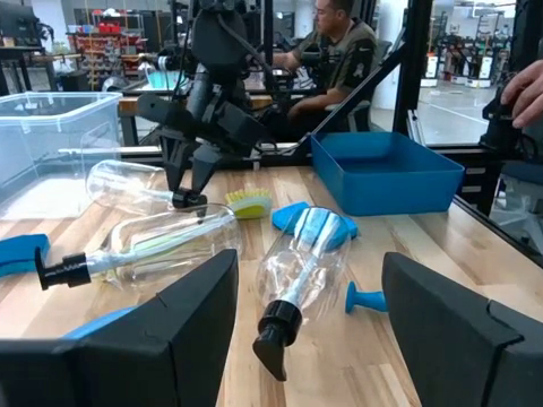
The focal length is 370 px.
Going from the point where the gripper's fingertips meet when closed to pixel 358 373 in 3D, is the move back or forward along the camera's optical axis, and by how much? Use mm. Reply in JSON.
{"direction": "forward", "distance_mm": 177}

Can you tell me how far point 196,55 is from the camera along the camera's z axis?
0.402m

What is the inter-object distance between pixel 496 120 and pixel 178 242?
2.489 feet

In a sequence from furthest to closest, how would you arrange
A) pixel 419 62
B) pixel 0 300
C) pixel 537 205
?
pixel 537 205, pixel 419 62, pixel 0 300

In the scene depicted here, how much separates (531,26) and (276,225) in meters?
0.671

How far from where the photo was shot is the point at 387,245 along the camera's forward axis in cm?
46.5

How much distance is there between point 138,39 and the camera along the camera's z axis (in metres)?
3.732

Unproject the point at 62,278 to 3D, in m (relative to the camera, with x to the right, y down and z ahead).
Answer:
(-0.192, 0.069, 0.342)

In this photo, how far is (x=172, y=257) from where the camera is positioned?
0.381 meters

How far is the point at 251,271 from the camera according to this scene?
416mm

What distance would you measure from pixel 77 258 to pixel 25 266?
0.112 meters

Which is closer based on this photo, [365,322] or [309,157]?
[365,322]

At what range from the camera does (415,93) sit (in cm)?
72.6

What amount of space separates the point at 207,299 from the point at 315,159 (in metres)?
0.670

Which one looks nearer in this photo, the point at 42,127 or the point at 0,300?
the point at 0,300

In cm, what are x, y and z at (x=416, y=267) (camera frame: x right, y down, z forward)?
(3.7, 1.6, 9.1)

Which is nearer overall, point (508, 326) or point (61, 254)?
point (508, 326)

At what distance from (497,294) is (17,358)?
0.430 metres

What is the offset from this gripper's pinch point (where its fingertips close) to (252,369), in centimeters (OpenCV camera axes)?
(-2.9, 11.3, 18.4)

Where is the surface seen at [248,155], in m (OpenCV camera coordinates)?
(-0.034, -0.072, 0.551)

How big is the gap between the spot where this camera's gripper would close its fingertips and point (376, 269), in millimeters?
331

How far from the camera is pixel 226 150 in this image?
0.526m

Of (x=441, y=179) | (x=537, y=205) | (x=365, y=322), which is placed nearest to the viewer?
(x=365, y=322)

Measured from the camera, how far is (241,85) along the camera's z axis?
493 millimetres

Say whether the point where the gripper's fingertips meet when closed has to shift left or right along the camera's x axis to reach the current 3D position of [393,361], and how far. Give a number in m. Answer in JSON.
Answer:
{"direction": "right", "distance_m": 0.087}

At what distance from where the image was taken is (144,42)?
3.732 metres

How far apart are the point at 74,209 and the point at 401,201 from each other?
0.470 metres
